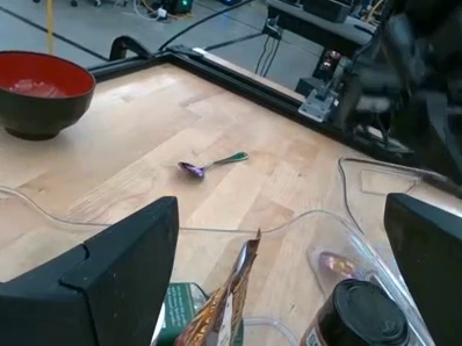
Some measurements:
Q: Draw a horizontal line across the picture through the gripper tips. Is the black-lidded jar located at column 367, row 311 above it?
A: no
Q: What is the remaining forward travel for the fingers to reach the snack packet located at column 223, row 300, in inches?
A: approximately 1.6 in
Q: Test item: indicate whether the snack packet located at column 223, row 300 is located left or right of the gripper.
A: left
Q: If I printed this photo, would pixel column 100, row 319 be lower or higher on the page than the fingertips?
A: lower
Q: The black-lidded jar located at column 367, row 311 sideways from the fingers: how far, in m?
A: 0.055 m right
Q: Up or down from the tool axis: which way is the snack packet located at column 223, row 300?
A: down
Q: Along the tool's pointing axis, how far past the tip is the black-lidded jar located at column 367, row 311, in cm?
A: approximately 6.1 cm
